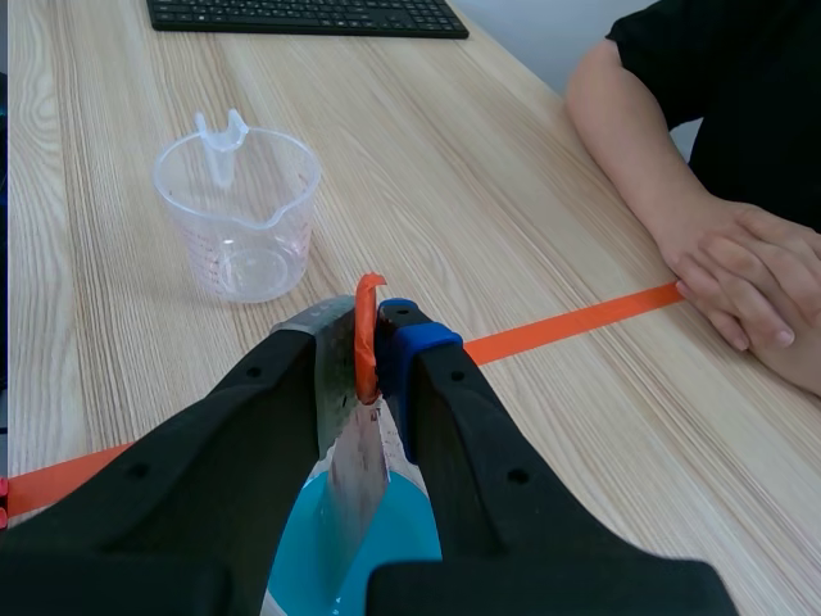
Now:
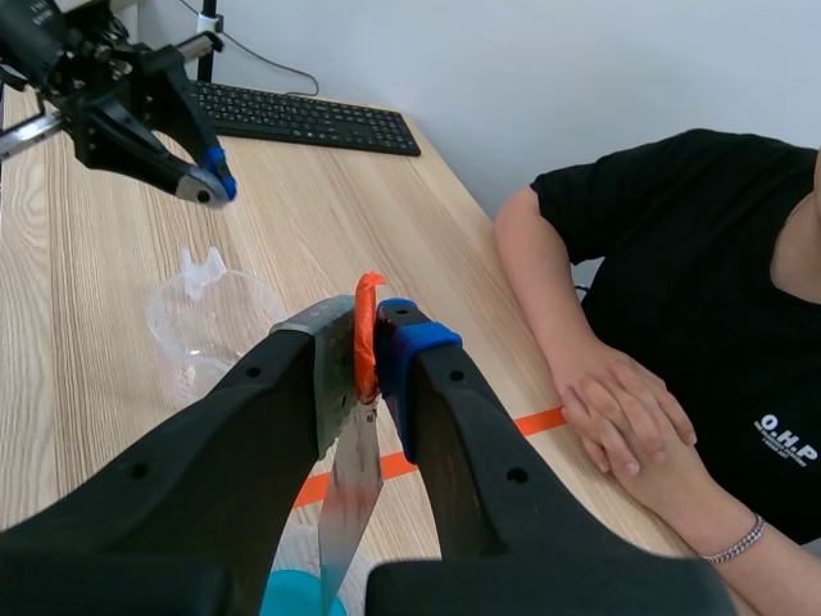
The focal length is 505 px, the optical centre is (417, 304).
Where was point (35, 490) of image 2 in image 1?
[57, 395]
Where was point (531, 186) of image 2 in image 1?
[608, 37]
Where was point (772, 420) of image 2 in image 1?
out of view
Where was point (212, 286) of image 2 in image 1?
[236, 154]
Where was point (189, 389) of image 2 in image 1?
[225, 280]
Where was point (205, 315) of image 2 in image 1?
[234, 192]
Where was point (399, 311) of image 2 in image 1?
on the gripper
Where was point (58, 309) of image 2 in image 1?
[74, 210]
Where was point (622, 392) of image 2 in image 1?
[762, 244]
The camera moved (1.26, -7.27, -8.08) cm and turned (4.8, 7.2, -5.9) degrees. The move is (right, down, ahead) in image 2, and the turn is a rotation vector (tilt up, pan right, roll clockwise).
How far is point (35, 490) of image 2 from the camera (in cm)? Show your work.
Same point in image 1: (57, 395)
Lens distortion: small
Without the rotation = (57, 395) rotated by (-4.8, -7.2, 5.9) degrees = (-67, 406)
Disparity in x = -67 - 35 = -102 px
Pixels from centre = -67 - 417 = -484 px
Depth = (focal length * move right - pixels from centre * move ahead) / disparity = (505 * 1.26 - (-484) * (-8.08)) / (-102) = (636.3 - 3910.72) / (-102) = -3274.42 / (-102) = 32.1 cm
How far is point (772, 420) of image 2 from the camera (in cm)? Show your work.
Same point in image 1: out of view, so can't triangulate
Depth ~ 50.4 cm
